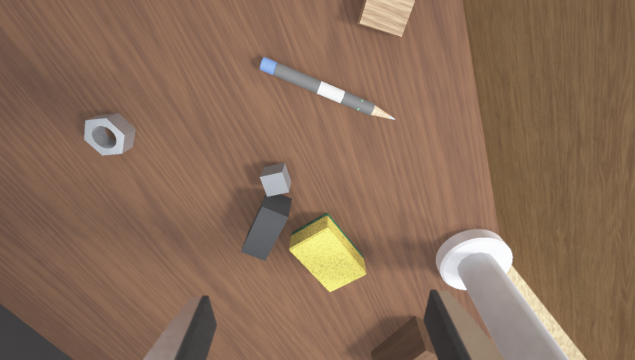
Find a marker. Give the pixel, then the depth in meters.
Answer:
(321, 88), 0.283 meters

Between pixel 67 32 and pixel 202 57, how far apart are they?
0.126m

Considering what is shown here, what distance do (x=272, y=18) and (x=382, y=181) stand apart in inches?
8.05

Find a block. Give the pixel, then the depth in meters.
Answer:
(275, 179), 0.316 meters

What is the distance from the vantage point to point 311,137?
0.319 meters

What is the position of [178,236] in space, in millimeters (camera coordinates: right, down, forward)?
(-184, 75, 386)

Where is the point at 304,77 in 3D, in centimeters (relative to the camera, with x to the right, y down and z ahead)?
(-1.3, -9.8, 28.0)

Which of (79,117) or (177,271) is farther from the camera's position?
(177,271)

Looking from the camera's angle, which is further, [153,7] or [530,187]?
[530,187]

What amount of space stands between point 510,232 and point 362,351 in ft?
3.195

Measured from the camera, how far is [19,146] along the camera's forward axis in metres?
0.331

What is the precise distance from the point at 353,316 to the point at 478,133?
0.320 m

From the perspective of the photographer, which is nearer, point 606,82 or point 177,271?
point 177,271

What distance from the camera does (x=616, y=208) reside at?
0.581 m

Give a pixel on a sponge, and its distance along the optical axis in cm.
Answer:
(327, 253), 35.0 cm

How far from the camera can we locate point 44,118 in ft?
1.034

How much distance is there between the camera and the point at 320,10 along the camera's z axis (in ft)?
0.864

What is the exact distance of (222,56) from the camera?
28.3cm

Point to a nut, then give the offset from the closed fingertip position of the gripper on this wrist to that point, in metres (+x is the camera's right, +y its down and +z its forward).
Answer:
(102, 137), offset (-0.233, -0.093, 0.207)

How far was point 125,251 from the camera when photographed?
40.0 cm

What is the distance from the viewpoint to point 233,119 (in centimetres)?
31.2
